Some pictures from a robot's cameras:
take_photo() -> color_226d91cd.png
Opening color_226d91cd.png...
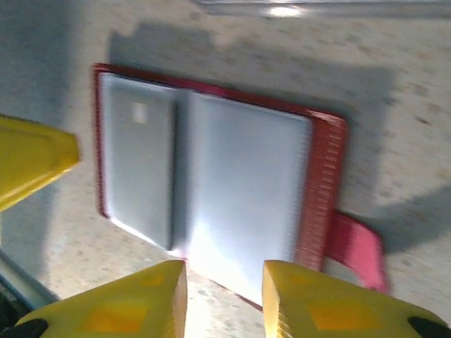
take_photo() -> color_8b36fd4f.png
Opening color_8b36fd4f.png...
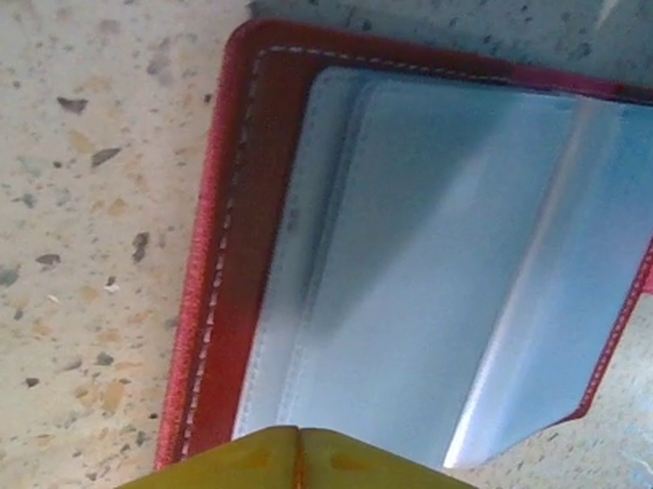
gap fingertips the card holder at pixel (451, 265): 4.6 cm
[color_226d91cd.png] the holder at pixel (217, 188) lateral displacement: 0.2 cm to the left
